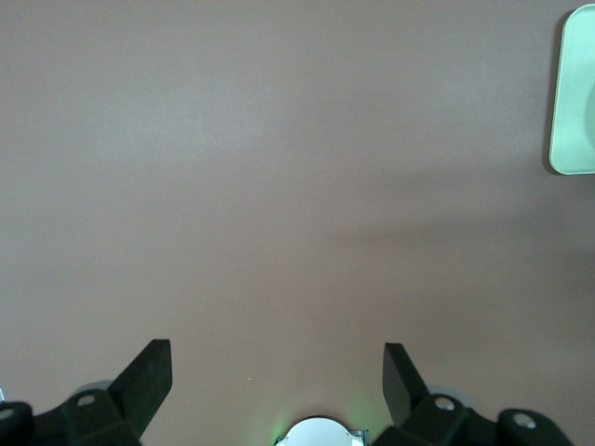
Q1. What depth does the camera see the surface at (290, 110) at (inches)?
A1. approximately 24.2 inches

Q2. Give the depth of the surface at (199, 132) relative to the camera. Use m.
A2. approximately 0.626 meters

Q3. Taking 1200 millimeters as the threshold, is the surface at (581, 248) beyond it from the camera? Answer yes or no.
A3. no

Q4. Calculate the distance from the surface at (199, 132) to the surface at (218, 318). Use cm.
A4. approximately 35.1 centimeters

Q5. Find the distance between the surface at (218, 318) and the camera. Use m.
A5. approximately 0.701 meters

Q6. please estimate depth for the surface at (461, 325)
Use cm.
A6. approximately 69.6 centimeters

